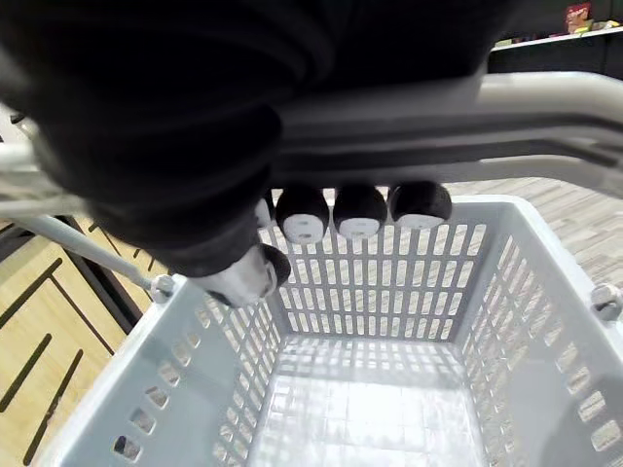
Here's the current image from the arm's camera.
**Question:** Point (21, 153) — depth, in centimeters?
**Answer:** about 6.4 cm

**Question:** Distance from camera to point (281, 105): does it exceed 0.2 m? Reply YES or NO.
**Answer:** NO

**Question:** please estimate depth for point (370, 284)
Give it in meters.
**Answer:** about 0.324 m

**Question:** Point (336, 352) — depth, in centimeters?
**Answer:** about 36.3 cm

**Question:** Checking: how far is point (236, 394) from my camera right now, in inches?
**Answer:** about 10.7 in

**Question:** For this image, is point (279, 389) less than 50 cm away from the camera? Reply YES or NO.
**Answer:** YES

